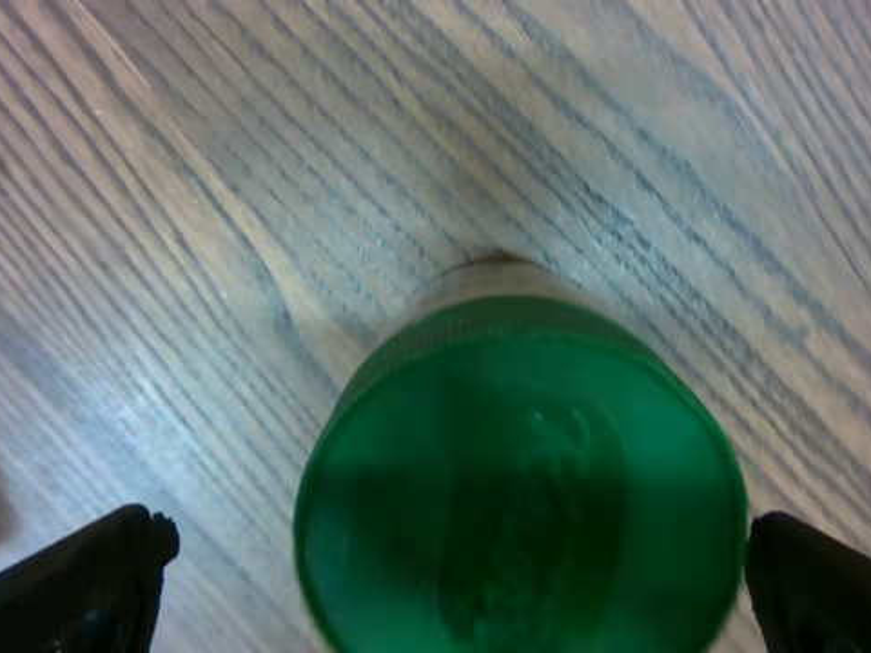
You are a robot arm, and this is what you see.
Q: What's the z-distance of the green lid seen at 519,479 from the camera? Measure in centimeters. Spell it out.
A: eight centimetres
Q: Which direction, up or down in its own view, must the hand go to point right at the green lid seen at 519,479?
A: up
